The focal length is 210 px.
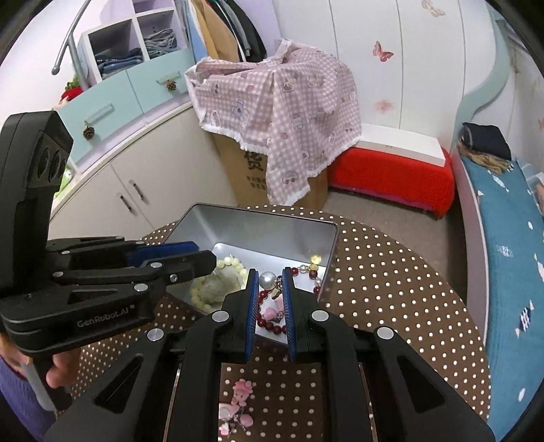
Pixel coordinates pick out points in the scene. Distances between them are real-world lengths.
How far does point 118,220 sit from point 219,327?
829 mm

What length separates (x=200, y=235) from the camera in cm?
22.0

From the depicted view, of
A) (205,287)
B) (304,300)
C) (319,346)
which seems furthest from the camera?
(205,287)

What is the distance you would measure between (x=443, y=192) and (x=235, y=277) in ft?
3.911

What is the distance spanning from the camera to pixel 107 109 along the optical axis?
55.8 cm

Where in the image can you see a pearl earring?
(267, 279)

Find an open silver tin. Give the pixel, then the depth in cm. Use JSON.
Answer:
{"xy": [265, 214], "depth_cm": 17.1}

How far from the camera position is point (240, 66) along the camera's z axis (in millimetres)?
802

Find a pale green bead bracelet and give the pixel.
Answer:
(234,263)

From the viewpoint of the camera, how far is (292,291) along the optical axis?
9.7 centimetres

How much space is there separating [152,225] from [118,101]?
0.571 meters

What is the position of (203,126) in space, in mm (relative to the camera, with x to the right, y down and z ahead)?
(-284, -439, 819)

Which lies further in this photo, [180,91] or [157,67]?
[180,91]

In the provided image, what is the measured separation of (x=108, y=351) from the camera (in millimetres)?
168

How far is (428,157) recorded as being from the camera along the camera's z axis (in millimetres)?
810

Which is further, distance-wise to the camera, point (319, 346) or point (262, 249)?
point (262, 249)

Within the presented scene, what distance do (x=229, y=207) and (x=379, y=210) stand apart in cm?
119.1

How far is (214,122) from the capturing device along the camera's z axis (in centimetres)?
82.2

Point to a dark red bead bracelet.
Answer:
[268,323]

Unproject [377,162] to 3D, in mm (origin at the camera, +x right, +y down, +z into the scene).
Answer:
(581, -344, 976)

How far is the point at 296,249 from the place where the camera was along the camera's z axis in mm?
193
